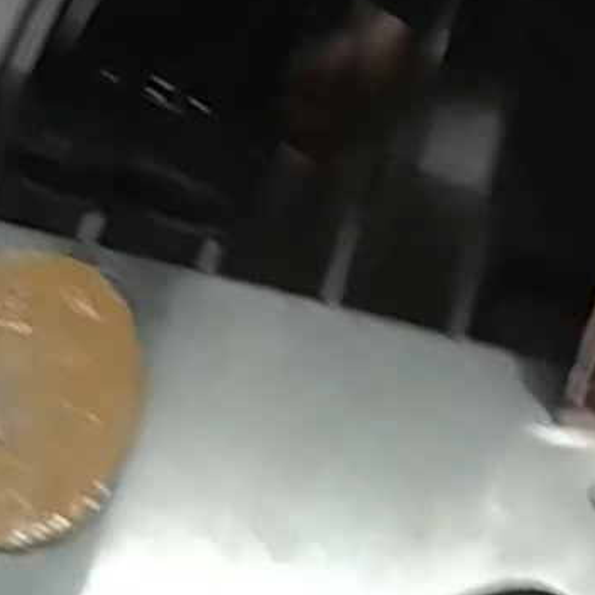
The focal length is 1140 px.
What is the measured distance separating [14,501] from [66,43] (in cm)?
27.0

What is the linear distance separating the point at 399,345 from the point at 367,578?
113 millimetres

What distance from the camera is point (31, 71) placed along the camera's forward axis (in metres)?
0.620

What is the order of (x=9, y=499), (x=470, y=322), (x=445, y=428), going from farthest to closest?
1. (x=470, y=322)
2. (x=445, y=428)
3. (x=9, y=499)

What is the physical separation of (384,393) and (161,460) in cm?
10.7

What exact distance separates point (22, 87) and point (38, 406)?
0.680ft

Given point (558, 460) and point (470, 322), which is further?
point (470, 322)

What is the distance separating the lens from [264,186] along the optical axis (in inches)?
23.33

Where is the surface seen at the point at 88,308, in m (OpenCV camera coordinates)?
(-0.095, 0.005, 0.519)

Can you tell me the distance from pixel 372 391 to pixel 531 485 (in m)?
0.081

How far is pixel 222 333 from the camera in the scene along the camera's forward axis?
52.1 cm

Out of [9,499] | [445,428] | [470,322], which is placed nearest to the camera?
[9,499]

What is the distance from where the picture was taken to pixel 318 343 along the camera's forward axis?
1.736ft

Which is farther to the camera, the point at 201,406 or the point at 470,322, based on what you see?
the point at 470,322

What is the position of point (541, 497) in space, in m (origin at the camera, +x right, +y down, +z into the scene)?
(0.105, 0.087, 0.498)

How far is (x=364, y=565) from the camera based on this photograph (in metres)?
0.485

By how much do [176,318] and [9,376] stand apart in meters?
0.080

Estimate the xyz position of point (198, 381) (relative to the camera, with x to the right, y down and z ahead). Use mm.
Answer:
(-44, 37, 508)

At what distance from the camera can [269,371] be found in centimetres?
51.7

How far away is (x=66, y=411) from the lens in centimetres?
49.0

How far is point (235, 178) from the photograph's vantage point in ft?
1.972

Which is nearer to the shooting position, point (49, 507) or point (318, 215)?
point (49, 507)

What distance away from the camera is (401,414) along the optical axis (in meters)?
0.518
